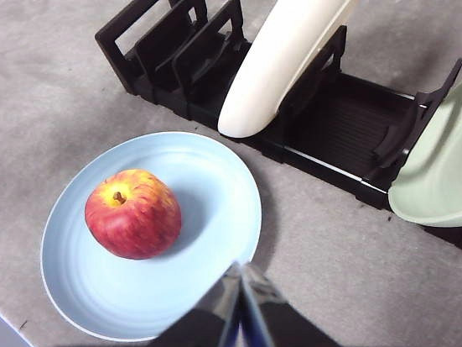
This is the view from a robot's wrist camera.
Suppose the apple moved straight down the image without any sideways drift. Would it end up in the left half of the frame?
yes
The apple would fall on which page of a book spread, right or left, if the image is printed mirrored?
right
